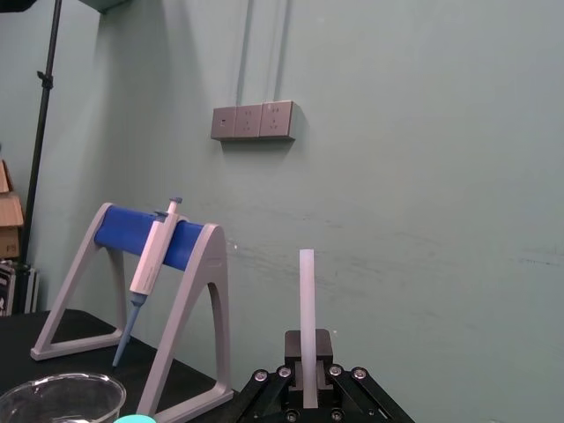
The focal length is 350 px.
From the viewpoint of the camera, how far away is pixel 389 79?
0.731 metres

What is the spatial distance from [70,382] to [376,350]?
1.840 ft

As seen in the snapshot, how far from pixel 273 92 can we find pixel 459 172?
0.500m

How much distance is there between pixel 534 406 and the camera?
560 mm

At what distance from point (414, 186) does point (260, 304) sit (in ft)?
1.538

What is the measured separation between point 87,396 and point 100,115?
4.349 feet

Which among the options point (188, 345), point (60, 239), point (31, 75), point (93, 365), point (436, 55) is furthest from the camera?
point (31, 75)

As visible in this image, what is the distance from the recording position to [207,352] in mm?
969

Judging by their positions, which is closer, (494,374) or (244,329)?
(494,374)

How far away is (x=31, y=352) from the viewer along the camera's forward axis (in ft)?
1.875

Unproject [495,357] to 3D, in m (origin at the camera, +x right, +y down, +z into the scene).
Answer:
(0.363, 0.242, 0.594)

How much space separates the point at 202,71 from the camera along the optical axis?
3.476 ft

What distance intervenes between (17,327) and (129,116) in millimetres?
835

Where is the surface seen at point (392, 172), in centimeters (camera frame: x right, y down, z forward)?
(22.1, -9.3, 71.6)

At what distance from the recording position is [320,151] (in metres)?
0.814

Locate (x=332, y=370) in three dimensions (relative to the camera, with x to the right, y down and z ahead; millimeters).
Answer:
(20, 66, 148)

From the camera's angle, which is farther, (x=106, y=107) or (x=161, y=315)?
(x=106, y=107)

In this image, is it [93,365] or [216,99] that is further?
[216,99]

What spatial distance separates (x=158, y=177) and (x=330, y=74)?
25.94 inches

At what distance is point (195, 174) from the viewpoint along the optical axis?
1.046m

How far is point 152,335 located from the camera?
110.5cm

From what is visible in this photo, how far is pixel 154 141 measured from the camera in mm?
1169

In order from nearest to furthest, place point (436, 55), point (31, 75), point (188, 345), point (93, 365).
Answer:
point (93, 365) → point (436, 55) → point (188, 345) → point (31, 75)
